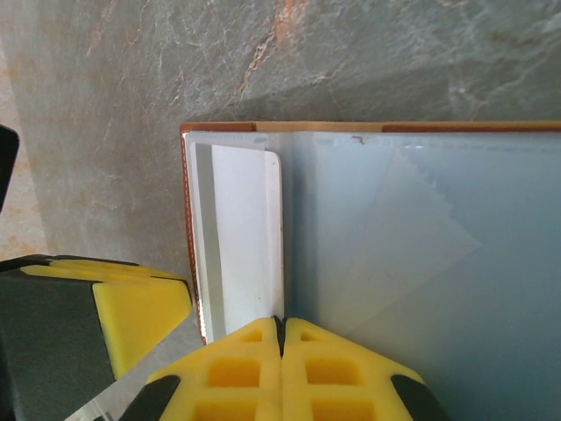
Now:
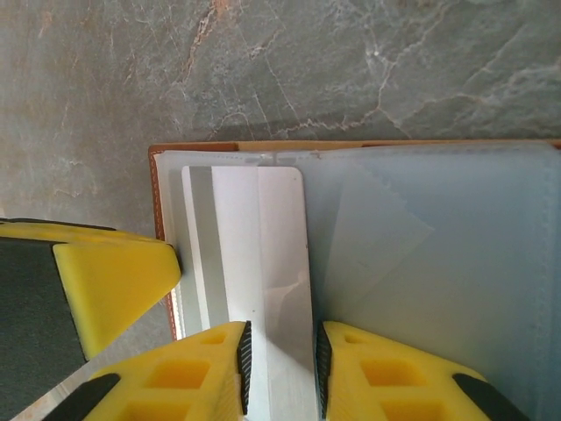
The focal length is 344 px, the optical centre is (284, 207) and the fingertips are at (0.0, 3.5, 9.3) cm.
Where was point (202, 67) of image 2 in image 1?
[257, 92]
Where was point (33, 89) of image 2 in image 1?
[78, 104]
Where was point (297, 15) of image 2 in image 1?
[368, 46]
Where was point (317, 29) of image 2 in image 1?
[392, 61]
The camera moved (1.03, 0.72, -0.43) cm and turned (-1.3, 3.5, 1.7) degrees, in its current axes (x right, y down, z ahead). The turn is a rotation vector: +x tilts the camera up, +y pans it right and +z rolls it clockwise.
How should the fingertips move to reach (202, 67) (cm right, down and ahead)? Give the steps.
In image 1: (257, 92)
Lens distortion: small
With the camera's turn undone = (257, 92) rotated by (1.3, -3.5, -1.7) degrees = (232, 84)
Disparity in x = 232 − 202 = 30 px
Pixels from centre = 232 − 284 = -52 px
Depth = (focal length × move right − pixels from centre × move ahead) / disparity = (344 × 1.03 − (-52) × (-0.43)) / 30 = (354.32 − 22.36) / 30 = 331.96 / 30 = 11.1 cm
Right of the camera = (x − centre x) × depth / focal length = (202 − 284) × 11.1 / 344 = -2.6 cm
Down from the camera = (y − centre y) × depth / focal length = (67 − 207) × 11.1 / 344 = -4.5 cm
From the fingertips = (right, down, depth) − fingertips = (-2.6, -4.5, 11.1) − (0.0, 3.5, 9.3) = (-2.6, -8.0, 1.8) cm
Between the fingers? no
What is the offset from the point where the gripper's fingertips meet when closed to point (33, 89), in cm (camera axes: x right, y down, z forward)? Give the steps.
In image 1: (78, 104)
Lens distortion: small
With the camera's turn undone = (78, 104) rotated by (1.3, -3.5, -1.7) degrees = (43, 98)
Disparity in x = 43 − 33 = 10 px
Pixels from centre = 43 − 284 = -241 px
Depth = (focal length × move right − pixels from centre × move ahead) / disparity = (344 × 1.03 − (-241) × (-0.43)) / 10 = (354.32 − 103.63) / 10 = 250.69 / 10 = 25.1 cm
Right of the camera ≈ -18.5 cm
Down from the camera ≈ -8.7 cm
From the fingertips = (right, down, depth) − fingertips = (-18.5, -8.7, 25.1) − (0.0, 3.5, 9.3) = (-18.5, -12.2, 15.8) cm
Between the fingers? no
